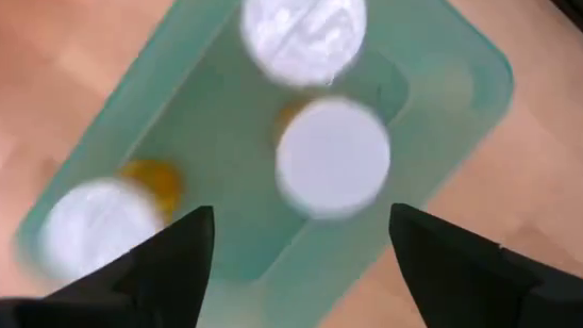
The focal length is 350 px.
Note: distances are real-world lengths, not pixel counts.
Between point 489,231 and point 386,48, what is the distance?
0.139 m

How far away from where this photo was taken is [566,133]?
22.5cm

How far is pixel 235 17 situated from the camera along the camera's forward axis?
0.614 feet

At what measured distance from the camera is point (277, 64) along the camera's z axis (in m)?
0.129

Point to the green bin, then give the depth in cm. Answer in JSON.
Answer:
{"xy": [252, 164], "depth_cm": 20.5}

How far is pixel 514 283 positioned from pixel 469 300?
13mm

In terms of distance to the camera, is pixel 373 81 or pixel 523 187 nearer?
pixel 373 81

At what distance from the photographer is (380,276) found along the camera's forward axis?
232mm

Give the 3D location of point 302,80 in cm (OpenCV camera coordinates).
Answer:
(0.4, -3.2, 13.1)

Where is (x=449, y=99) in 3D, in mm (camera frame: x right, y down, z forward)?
(95, -39, 212)

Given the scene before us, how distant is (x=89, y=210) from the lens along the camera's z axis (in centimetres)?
13.5

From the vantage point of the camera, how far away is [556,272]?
0.222 ft

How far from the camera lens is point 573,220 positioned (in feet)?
0.783

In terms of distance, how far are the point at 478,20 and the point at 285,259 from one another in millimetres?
183

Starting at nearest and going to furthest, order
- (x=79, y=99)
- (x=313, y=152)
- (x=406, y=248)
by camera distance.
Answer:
(x=406, y=248), (x=313, y=152), (x=79, y=99)

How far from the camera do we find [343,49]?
0.426ft

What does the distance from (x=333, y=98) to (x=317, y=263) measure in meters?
0.105

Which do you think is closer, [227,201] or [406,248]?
[406,248]
